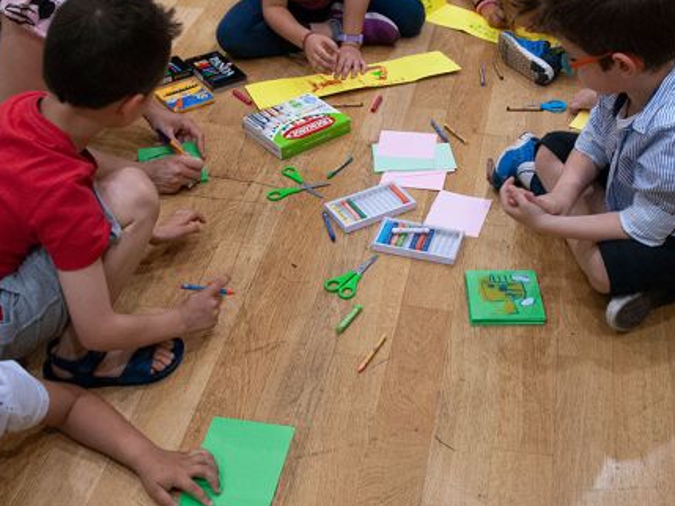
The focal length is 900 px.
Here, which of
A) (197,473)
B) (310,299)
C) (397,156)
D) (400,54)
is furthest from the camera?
(400,54)

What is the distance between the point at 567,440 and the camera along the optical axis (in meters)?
1.45

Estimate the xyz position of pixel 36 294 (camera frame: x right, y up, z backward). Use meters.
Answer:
(-0.47, -0.06, -1.48)

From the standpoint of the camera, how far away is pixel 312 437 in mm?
1471

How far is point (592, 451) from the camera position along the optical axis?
1429mm

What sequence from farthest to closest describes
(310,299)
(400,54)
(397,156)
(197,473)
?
1. (400,54)
2. (397,156)
3. (310,299)
4. (197,473)

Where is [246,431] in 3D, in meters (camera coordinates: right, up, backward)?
(-0.14, -0.28, -1.47)

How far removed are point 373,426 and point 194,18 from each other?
153cm

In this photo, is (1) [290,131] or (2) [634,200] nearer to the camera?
(2) [634,200]

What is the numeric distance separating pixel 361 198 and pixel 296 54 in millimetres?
704

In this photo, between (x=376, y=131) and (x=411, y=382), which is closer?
(x=411, y=382)

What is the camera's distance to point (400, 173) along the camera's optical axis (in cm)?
199

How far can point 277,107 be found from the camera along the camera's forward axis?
2142 millimetres

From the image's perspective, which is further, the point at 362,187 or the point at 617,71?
the point at 362,187

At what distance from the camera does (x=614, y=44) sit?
4.81ft

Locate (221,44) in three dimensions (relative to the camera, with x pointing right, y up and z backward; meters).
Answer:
(-0.31, 0.56, -2.44)

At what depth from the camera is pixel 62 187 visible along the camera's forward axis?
54.2 inches

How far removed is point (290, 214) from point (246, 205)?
10cm

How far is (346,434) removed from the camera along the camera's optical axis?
1473 mm

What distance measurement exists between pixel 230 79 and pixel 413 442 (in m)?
1.20

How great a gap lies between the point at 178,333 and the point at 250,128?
2.26 feet

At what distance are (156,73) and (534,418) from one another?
82 cm

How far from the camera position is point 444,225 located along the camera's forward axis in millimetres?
1850
